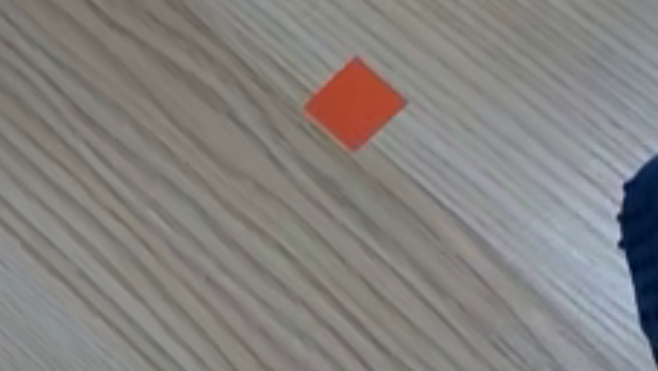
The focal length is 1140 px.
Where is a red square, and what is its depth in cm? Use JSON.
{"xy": [352, 105], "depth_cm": 30.0}
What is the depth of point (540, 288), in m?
0.283
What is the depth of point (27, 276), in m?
0.291
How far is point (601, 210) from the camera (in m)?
0.288
